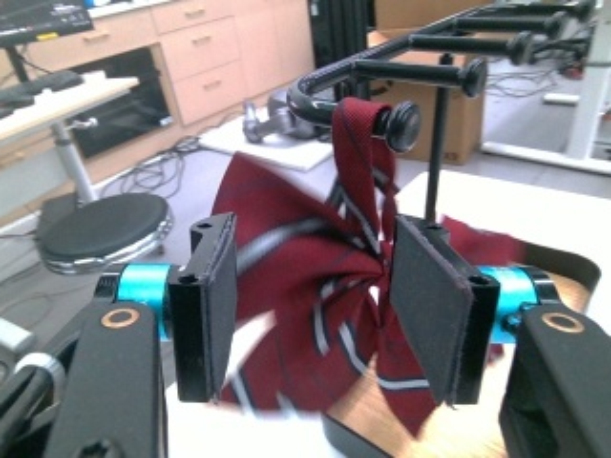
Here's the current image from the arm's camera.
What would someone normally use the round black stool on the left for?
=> It is normally used for sitting on.
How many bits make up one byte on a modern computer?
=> Eight bits
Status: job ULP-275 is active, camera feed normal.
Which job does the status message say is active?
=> ULP-275
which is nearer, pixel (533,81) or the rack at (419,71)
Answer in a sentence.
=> Comparing pixel (533,81) with the rack at (419,71), the nearer to the camera is the rack at (419,71).
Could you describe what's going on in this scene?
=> A gripper with two black jaws is positioned around a dark red striped piece of fabric that hangs from a black rack with several rounded pegs. The rack stands on a white table, with a wooden-surfaced tray beneath the fabric. Behind it is a cluttered room with a round black stool, wooden drawers, a cardboard box and cables on the floor.
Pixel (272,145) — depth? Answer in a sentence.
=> The camera is separated from pixel (272,145) by 2.33 m.
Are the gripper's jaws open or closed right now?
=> They are open.
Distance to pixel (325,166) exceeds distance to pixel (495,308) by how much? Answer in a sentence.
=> Pixel (325,166) is more remote from the camera than pixel (495,308) by 2.00 m.
